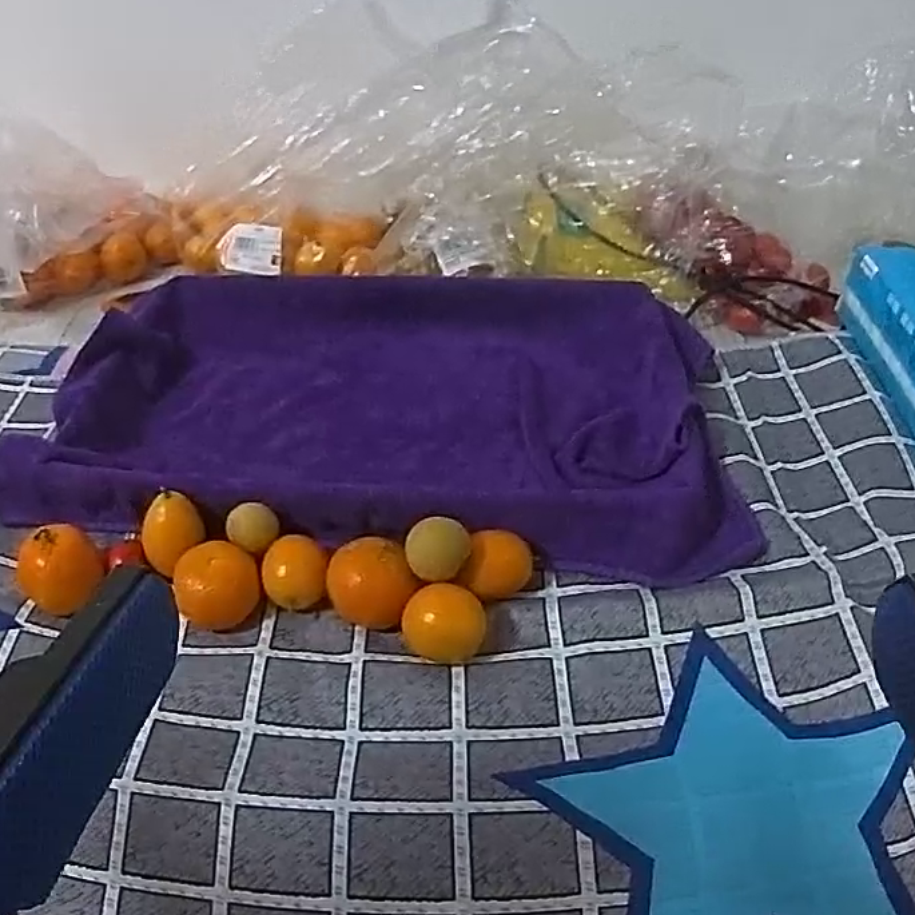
For the purple towel at (536, 409) to get to the small orange at (373, 584), it must be dragged across the image to the left.
In distance from the camera, the large orange at (60, 565) compared with the purple towel at (536, 409) is closer.
Taking the large orange at (60, 565) as reference, the small orange at (373, 584) appears on the right side in the photo.
Considering only the image's vertical axis, the way the small orange at (373, 584) lies from the purple towel at (536, 409) is down.
Looking at the image, the large orange at (60, 565) is positioned relative to the purple towel at (536, 409) in this vertical direction: down.
